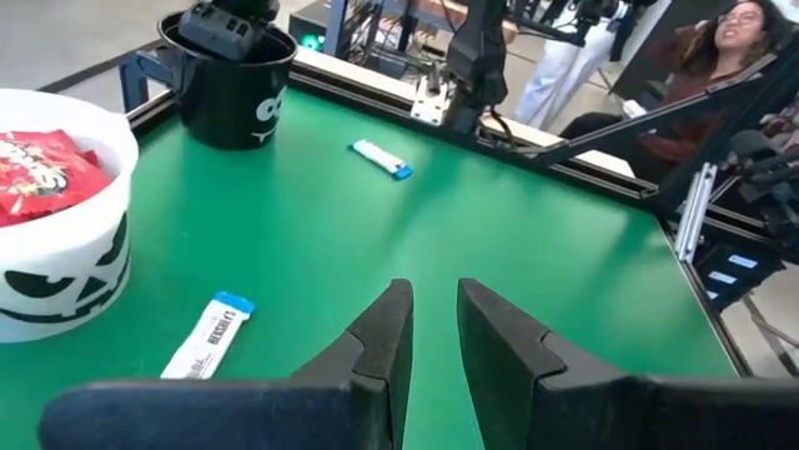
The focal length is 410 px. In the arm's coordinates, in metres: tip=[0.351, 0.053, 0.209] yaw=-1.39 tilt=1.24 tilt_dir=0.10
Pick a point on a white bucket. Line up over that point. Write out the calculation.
White bucket: at (65, 255)
Going straight down, the gripper lands: below the image
Error right in the image ≈ -0.184 m
Error up in the image ≈ 0.100 m
Image right, in the arm's axes = (cos(yaw), sin(yaw)) = (cos(-1.39), sin(-1.39)) = (0.180, -0.984)
Image up, in the arm's axes = (-sin(yaw), cos(yaw)) = (0.984, 0.180)
Move = error right × image right + error up × image up = -0.184 × (0.180, -0.984) + 0.100 × (0.984, 0.180) = (0.065, 0.199) m
New position = tip + move = (0.351, 0.053) + (0.065, 0.199) = (0.416, 0.252) m
Length of the move = √(0.065² + 0.199²) = 0.209 m
Already lined up (within 0.02 m)? 0.209 ≥ 0.02, so no
